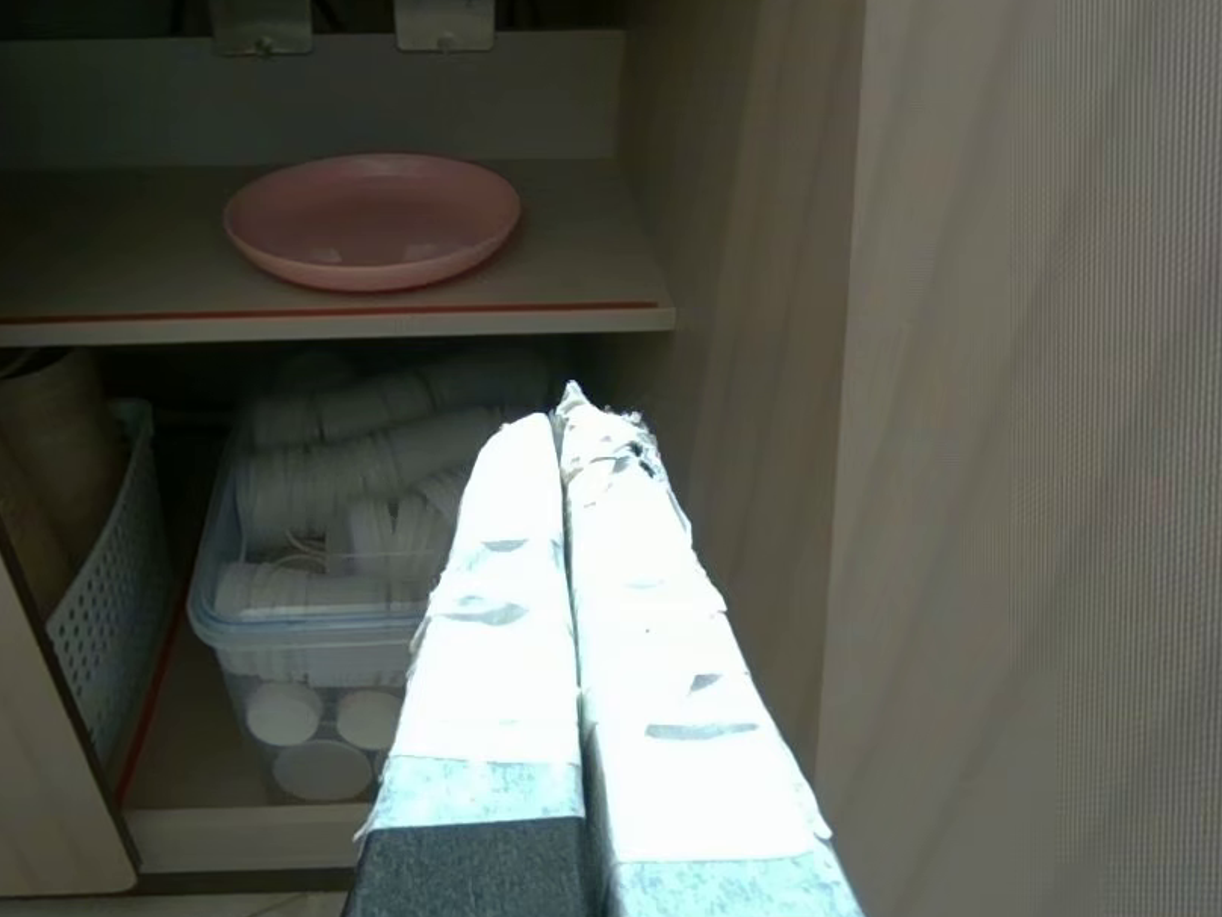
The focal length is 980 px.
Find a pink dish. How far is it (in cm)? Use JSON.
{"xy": [377, 221], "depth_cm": 69.9}
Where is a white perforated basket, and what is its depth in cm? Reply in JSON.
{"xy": [108, 622], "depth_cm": 80.7}
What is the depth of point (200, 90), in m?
0.77
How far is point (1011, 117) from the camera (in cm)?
26.0
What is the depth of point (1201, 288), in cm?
20.7
